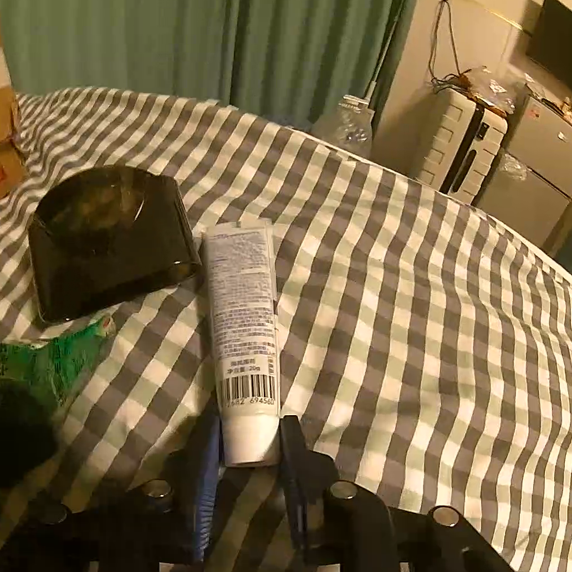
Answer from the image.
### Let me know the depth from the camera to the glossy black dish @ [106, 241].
12.1 cm

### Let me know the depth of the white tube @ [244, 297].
12.7 cm

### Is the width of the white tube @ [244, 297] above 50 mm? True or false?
False

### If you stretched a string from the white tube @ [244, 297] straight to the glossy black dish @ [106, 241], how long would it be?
5.8 cm

